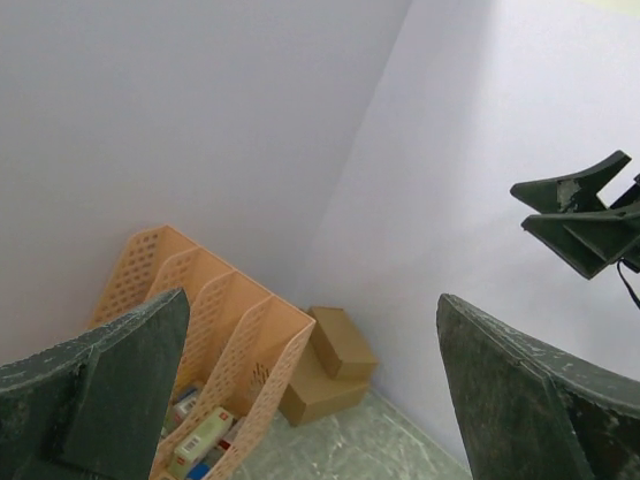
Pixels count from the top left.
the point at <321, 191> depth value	107 centimeters.
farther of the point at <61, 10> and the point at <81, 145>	The point at <81, 145>.
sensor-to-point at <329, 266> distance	114 centimeters.
